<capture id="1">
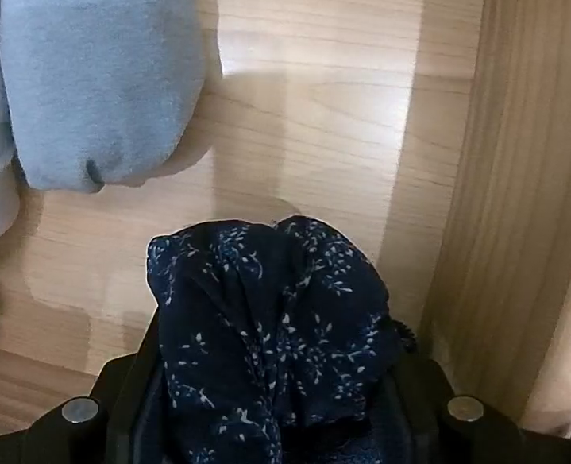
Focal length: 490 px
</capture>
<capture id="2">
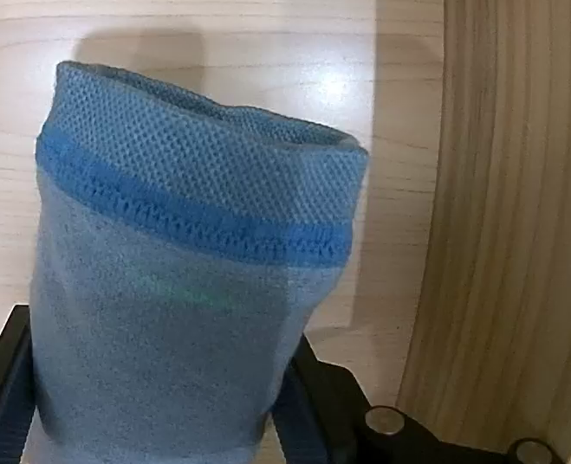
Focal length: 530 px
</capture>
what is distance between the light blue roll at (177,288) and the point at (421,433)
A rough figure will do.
about 5 cm
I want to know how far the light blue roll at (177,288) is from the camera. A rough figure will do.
about 8 cm
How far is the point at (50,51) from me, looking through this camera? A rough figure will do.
about 11 cm
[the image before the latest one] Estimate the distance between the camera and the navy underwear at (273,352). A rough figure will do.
about 9 cm
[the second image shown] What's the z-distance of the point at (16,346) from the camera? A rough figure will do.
about 9 cm
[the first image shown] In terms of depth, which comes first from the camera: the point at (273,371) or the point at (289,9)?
the point at (273,371)
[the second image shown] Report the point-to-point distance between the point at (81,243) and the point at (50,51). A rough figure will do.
about 7 cm
